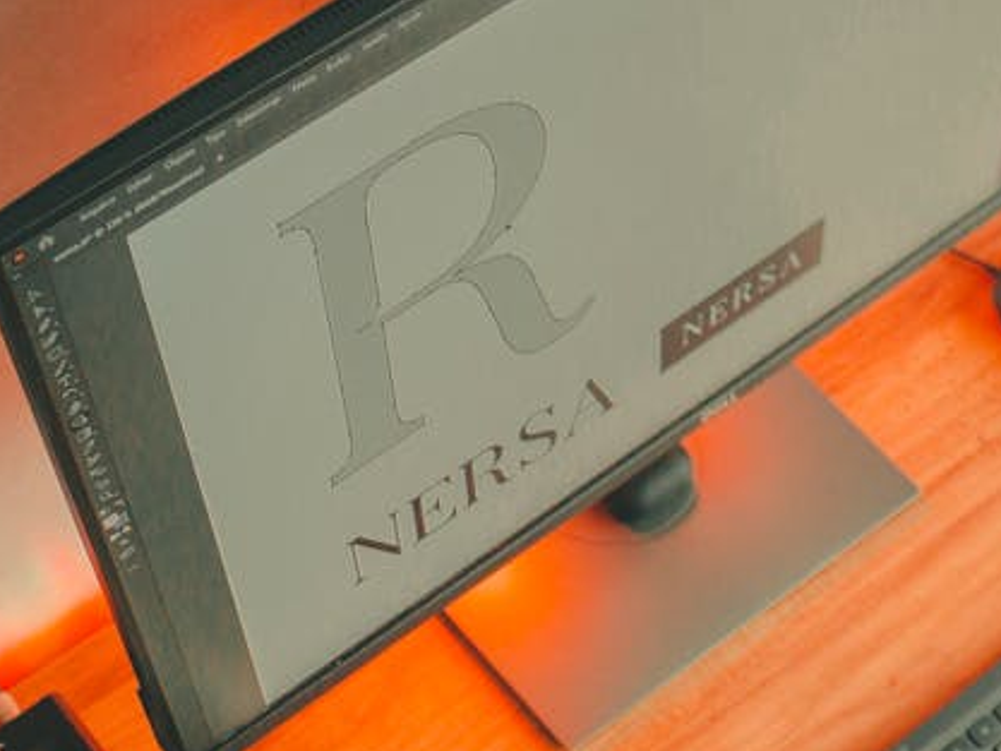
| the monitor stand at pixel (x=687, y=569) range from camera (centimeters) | 158 |
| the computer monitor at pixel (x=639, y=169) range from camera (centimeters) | 134 |
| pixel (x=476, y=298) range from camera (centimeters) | 132 |
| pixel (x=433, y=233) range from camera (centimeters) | 127 |
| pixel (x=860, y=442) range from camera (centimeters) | 162 |
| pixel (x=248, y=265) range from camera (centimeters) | 121 |
